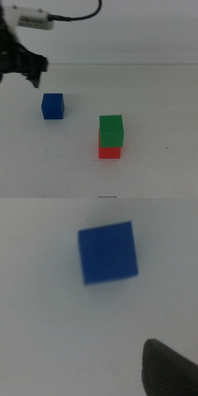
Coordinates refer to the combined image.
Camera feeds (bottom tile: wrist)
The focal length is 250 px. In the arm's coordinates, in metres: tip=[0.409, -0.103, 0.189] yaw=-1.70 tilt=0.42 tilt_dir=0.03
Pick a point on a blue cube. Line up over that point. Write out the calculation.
Blue cube: at (108, 252)
Going straight down, the gripper lands at: (77, 328)
Gap right in the picture ≈ 0.032 m
Gap up in the picture ≈ 0.072 m
Picture right, in the arm's axes = (cos(yaw), sin(yaw)) = (cos(-1.70), sin(-1.70)) = (-0.129, -0.992)
Picture up, in the arm's axes = (-sin(yaw), cos(yaw)) = (0.992, -0.129)
Move = gap right · picture right + gap up · picture up = 0.032 · (-0.129, -0.992) + 0.072 · (0.992, -0.129) = (0.067, -0.041) m
Goal = tip + move = (0.409, -0.103) + (0.067, -0.041) = (0.476, -0.144) m
Length of the move = √(0.067² + (-0.041)²) = 0.079 m
Lined up before moving (within 0.02 m)? 0.079 ≥ 0.02, so no
